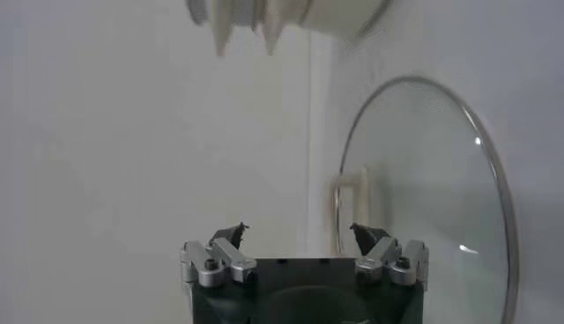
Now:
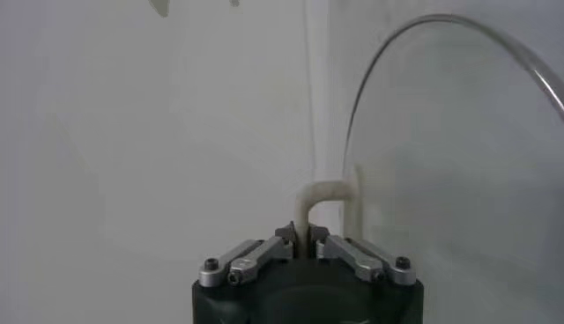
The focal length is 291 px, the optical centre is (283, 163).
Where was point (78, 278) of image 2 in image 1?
[81, 265]
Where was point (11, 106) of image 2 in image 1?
[51, 106]
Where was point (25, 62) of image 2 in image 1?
[70, 72]
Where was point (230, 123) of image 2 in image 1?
[235, 141]
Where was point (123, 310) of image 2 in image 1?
[117, 299]
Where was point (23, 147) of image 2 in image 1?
[54, 142]
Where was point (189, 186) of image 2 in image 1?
[193, 191]
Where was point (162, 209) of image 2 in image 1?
[167, 209]
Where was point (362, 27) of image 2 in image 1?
[350, 79]
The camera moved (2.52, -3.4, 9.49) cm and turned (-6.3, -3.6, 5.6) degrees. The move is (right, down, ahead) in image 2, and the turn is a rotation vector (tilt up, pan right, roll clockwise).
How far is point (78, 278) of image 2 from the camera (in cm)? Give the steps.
In image 1: (81, 265)
Lens distortion: small
Corrected for the turn = (81, 265) rotated by (6.3, 3.6, -5.6) degrees = (122, 244)
Shift in x = 122 - 78 = 44 px
Pixels from centre = 122 - 283 = -161 px
Depth = (focal length * move right - pixels from centre * move ahead) / shift = (291 * 2.52 - (-161) * 9.49) / 44 = (733.32 - (-1527.89)) / 44 = 2261.21 / 44 = 51.4 cm
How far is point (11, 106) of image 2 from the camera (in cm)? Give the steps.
In image 1: (51, 106)
Lens distortion: small
Corrected for the turn = (51, 106) rotated by (6.3, 3.6, -5.6) degrees = (69, 97)
Shift in x = 69 - 11 = 58 px
Pixels from centre = 69 - 283 = -214 px
Depth = (focal length * move right - pixels from centre * move ahead) / shift = (291 * 2.52 - (-214) * 9.49) / 58 = (733.32 - (-2030.86)) / 58 = 2764.18 / 58 = 47.7 cm
